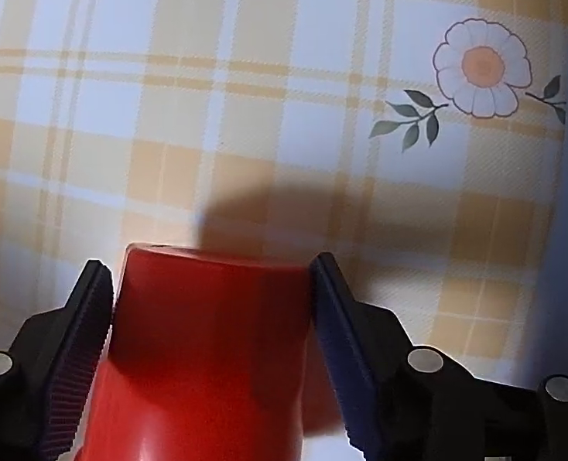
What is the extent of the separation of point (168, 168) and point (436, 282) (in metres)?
0.091

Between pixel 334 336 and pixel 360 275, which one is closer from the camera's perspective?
pixel 334 336

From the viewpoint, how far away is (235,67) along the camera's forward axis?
0.142m

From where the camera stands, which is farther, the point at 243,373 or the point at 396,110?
the point at 396,110

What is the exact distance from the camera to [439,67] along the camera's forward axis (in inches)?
5.13

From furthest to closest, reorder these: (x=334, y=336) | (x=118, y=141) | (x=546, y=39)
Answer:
(x=118, y=141) → (x=546, y=39) → (x=334, y=336)

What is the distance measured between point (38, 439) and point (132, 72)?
0.402 feet

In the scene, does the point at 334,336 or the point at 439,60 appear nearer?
the point at 334,336

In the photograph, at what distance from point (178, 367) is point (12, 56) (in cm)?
14.1

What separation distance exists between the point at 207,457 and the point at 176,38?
0.408ft

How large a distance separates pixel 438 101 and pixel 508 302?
64 mm

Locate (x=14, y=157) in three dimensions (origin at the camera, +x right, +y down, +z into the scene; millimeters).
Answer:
(-103, -26, 162)

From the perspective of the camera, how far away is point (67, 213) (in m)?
0.159

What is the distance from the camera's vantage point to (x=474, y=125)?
0.130 m

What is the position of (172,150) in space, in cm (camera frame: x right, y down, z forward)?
(-3.5, -2.5, 14.9)

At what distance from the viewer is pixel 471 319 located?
0.449 ft

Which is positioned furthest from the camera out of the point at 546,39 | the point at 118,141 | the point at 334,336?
the point at 118,141

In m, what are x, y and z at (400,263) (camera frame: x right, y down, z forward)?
(0.035, 0.010, 0.139)

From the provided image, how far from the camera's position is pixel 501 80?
0.127 m

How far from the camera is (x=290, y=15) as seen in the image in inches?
5.38

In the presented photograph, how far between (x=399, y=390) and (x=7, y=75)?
17.6cm

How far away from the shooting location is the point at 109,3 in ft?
0.484

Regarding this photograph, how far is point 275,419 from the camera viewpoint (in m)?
0.106
